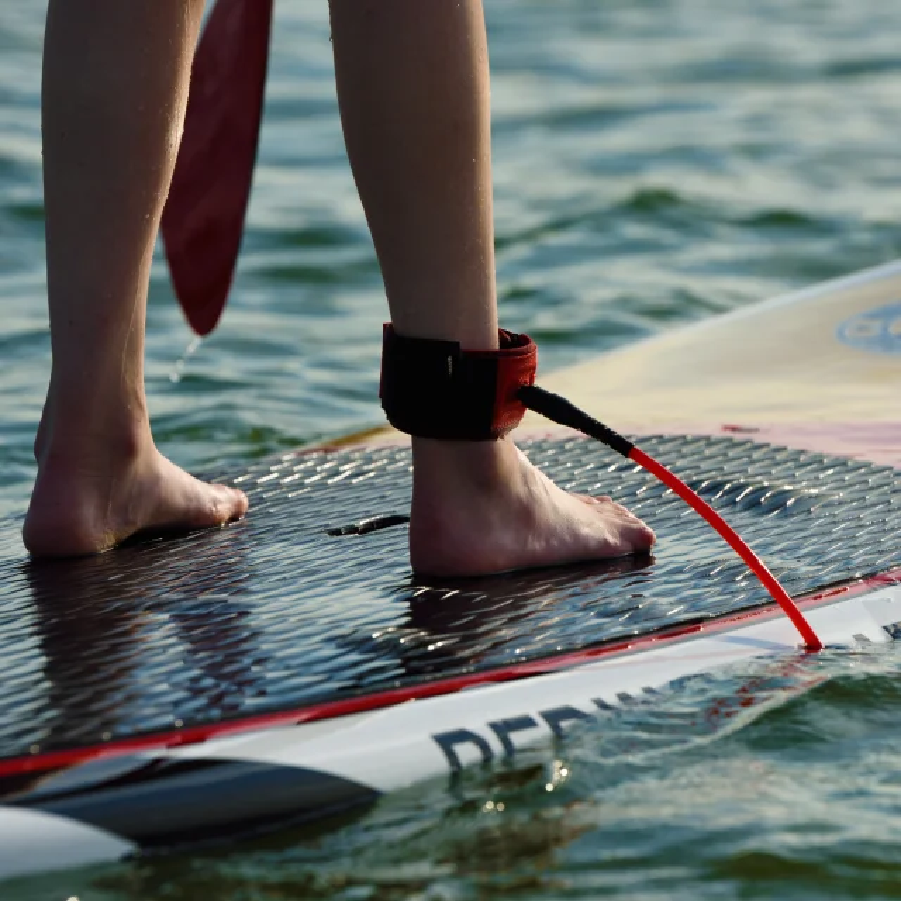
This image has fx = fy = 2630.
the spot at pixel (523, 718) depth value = 2.15 m
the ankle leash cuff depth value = 2.31 m
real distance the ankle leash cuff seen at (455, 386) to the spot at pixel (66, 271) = 0.39 m
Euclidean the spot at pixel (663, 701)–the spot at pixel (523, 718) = 0.14 m
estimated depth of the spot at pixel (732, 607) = 2.33 m
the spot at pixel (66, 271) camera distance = 2.42 m
